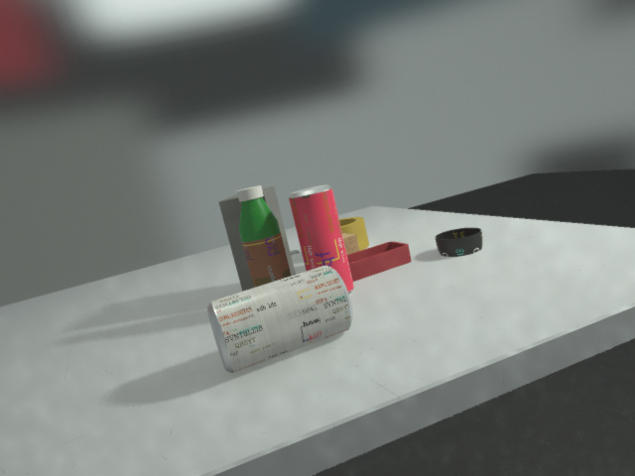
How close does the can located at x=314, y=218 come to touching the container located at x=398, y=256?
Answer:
1.5 centimeters
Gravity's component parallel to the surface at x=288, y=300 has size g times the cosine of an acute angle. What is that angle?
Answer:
38 degrees
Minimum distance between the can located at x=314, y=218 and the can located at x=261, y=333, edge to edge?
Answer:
6.0 centimeters
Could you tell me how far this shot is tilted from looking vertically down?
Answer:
80 degrees
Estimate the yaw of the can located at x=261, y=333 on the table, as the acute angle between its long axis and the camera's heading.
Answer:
71 degrees
